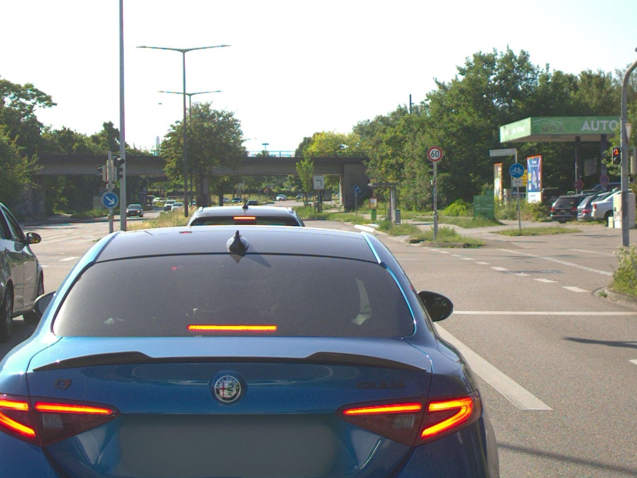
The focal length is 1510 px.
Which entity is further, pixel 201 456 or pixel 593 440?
pixel 593 440

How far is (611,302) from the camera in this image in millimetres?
23392

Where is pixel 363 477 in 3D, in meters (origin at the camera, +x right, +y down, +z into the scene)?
(0.14, 0.72, 4.61)

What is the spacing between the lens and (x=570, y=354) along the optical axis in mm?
15773

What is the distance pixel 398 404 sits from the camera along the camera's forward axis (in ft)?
15.3

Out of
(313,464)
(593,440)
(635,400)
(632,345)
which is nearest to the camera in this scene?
(313,464)

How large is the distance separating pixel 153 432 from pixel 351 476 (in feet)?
2.02

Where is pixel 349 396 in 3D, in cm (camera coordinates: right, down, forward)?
(9, 47, 459)

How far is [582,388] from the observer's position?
501 inches

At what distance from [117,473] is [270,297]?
2.32 ft

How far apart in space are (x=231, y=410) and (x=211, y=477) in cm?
22

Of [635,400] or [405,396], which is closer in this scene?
[405,396]

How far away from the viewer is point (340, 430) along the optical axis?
462cm

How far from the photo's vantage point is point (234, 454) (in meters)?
4.59

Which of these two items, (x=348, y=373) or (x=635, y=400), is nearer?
(x=348, y=373)

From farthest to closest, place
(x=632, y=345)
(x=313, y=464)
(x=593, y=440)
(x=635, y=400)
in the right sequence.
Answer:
(x=632, y=345) > (x=635, y=400) > (x=593, y=440) > (x=313, y=464)

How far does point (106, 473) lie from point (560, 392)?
825 centimetres

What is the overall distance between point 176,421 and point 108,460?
0.82 feet

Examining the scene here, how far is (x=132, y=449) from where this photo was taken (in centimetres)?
458

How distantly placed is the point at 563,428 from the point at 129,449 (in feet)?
20.8

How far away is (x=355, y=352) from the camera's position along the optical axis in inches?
193

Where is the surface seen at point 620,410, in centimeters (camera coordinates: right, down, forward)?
(231, 130, 1162)

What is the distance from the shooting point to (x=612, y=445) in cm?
967
